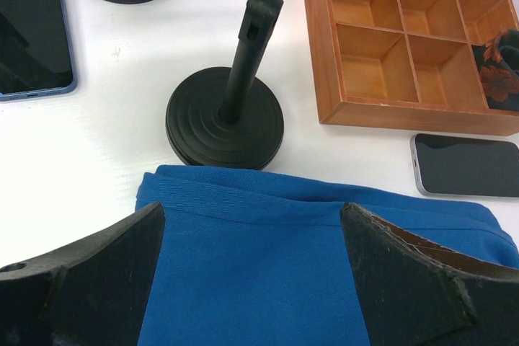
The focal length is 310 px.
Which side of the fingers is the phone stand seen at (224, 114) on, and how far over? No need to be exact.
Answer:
3 centimeters left, approximately.
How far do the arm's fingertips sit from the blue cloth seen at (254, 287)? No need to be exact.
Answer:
roughly 10 centimeters
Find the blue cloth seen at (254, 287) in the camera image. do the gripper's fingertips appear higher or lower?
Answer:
In the camera image, the gripper's fingertips appear higher than the blue cloth seen at (254, 287).
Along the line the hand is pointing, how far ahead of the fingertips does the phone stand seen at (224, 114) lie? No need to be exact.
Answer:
Close to 13 centimeters.
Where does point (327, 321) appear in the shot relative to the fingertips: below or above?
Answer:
In the shot, point (327, 321) is below the fingertips.
